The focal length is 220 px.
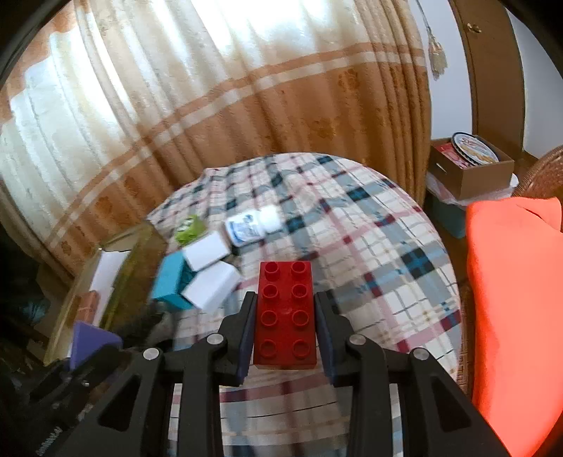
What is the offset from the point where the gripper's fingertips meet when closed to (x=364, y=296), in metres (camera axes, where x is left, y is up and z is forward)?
(-0.057, -0.003, 0.018)

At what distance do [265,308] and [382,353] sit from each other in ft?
0.212

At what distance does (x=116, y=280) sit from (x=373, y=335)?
339 millimetres

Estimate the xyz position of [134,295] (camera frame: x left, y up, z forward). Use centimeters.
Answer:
(19.3, -6.8, 22.5)

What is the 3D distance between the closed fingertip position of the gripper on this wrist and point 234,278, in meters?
0.088

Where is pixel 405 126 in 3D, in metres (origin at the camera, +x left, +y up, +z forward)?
(-0.396, 0.381, 0.551)

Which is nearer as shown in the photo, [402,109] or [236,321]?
[236,321]

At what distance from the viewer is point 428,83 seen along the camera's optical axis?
17.57 inches

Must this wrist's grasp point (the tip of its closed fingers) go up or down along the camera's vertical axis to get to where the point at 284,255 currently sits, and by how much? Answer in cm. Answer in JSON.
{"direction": "up", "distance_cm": 2.4}

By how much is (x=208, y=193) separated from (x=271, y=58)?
1.436ft

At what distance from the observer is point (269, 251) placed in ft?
0.739

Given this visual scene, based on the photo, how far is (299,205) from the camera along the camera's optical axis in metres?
0.258

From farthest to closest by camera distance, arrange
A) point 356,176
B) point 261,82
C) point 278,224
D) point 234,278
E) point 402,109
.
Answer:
point 402,109 > point 261,82 > point 356,176 > point 278,224 > point 234,278

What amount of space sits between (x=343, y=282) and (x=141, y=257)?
0.262m

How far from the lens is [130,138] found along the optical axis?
47.2 cm

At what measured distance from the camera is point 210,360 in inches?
2.61

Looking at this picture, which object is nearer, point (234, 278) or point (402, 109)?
point (234, 278)

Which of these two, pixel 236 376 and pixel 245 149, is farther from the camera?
pixel 245 149

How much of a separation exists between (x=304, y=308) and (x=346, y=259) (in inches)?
3.23

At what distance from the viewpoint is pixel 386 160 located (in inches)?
25.21

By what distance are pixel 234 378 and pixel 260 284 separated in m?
0.061

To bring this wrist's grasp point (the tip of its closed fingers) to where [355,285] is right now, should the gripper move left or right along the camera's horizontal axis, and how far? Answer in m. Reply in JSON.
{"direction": "right", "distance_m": 0.054}

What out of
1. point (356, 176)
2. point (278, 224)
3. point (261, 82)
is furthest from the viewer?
point (261, 82)

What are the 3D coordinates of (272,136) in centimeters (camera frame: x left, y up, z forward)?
(3.3, 30.7, 57.7)

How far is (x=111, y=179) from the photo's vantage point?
1.658ft

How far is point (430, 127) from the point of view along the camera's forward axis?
0.556 meters

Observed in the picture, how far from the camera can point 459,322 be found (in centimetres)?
10.2
